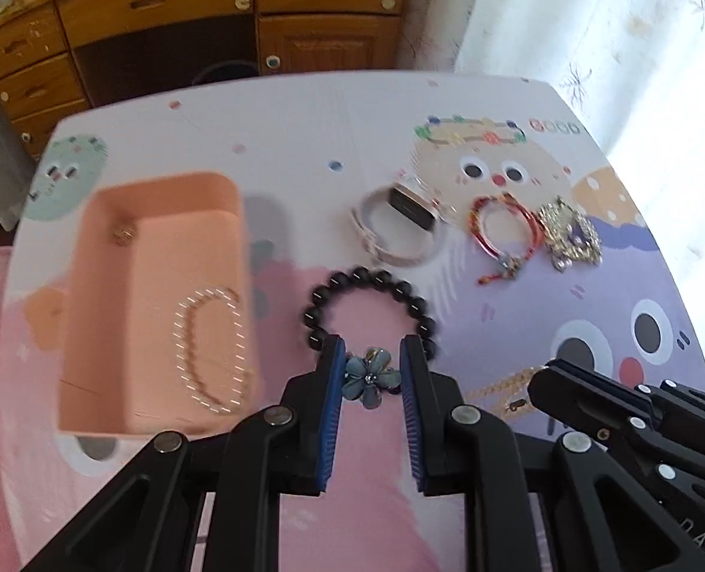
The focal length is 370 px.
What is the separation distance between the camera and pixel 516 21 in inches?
15.23

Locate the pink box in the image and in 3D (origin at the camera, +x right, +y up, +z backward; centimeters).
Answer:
(157, 306), at (-14.2, -1.8, -24.0)

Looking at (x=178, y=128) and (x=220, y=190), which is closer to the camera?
(x=220, y=190)

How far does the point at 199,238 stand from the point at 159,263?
0.123 ft

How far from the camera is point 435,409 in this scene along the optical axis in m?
0.085

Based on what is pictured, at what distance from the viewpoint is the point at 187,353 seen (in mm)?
230

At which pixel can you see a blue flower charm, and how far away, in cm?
(370,378), 12.7 cm

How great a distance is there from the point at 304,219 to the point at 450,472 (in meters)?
0.240

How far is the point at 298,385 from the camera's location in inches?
3.86

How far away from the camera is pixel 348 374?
0.422 ft

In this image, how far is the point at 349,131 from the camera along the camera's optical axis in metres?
0.328

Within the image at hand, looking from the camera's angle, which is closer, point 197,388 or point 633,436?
point 633,436

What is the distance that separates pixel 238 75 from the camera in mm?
1012

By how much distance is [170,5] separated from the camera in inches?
21.64

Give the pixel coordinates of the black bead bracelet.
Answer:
(368, 312)

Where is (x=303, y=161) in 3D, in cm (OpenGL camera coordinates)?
(-4.4, 10.8, -30.7)

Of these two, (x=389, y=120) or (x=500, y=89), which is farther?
(x=500, y=89)

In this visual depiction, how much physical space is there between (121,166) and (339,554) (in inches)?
14.47

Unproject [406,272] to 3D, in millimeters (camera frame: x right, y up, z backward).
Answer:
(40, 10, -270)

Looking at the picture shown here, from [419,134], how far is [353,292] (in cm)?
18.2
